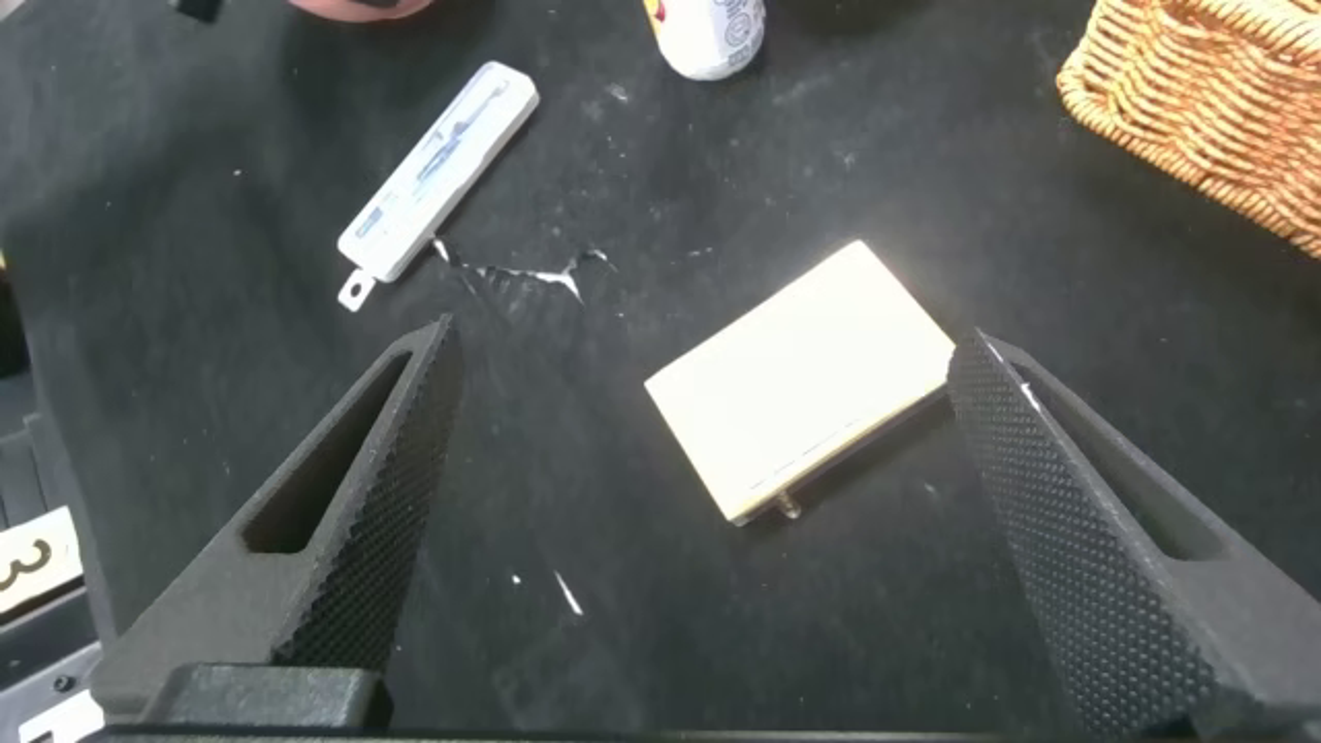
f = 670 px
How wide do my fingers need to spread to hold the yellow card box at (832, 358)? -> 6.1cm
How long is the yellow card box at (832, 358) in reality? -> 9.5cm
